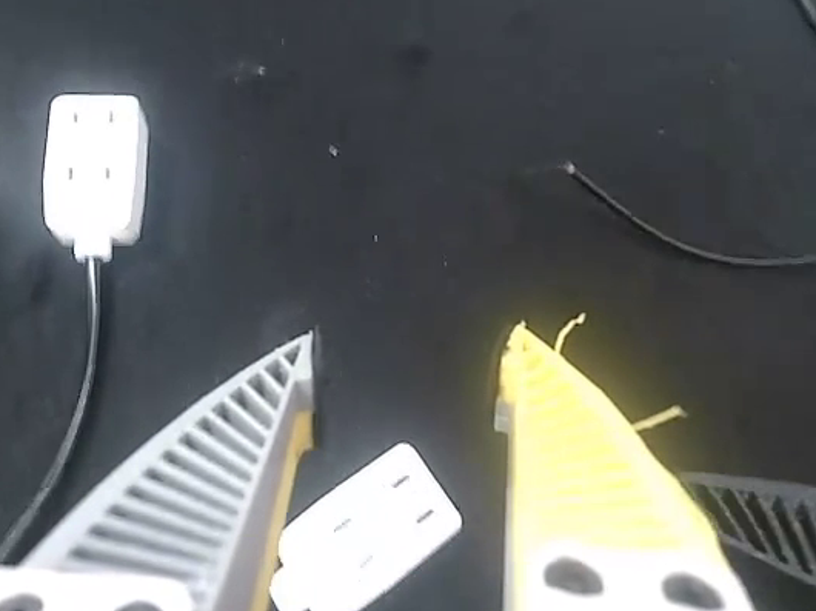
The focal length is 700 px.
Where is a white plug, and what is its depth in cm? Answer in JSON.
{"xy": [96, 131], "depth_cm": 25.7}
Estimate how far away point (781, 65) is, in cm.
33.7
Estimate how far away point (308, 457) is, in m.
0.23
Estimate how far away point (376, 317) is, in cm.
25.6
